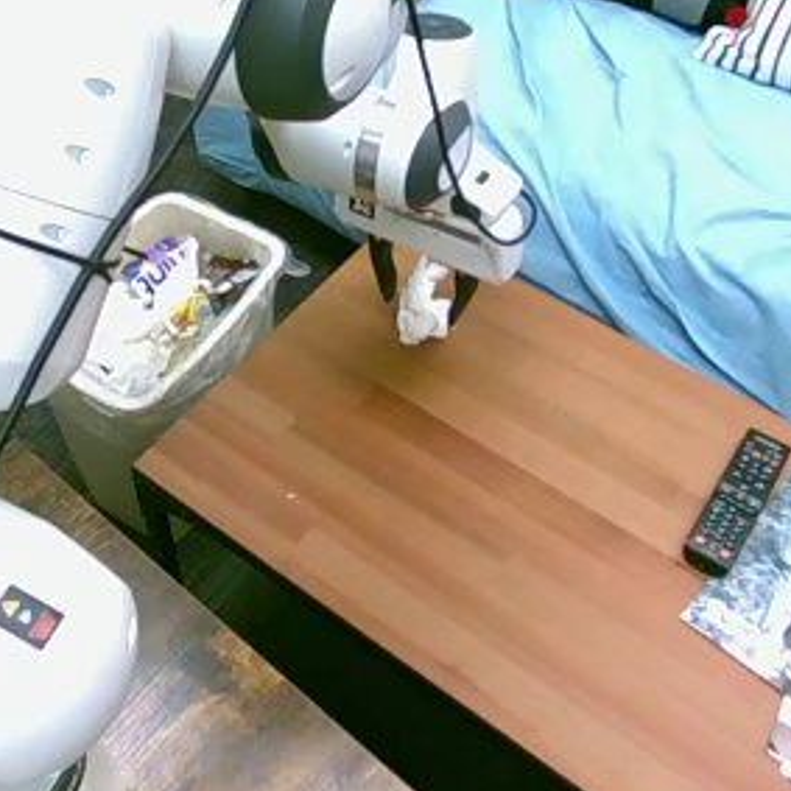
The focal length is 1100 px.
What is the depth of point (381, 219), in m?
1.114
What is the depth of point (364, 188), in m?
0.927
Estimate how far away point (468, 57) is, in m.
0.944
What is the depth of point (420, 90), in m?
0.913
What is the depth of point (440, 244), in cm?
108.3
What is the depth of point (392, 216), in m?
1.102
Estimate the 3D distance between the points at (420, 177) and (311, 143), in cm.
9.7
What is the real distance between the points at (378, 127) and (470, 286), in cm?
26.1
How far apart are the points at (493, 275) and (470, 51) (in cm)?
22.6
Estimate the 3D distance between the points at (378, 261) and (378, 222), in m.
0.061
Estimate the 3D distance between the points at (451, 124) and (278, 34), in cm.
42.3
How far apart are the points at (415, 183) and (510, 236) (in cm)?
17.2
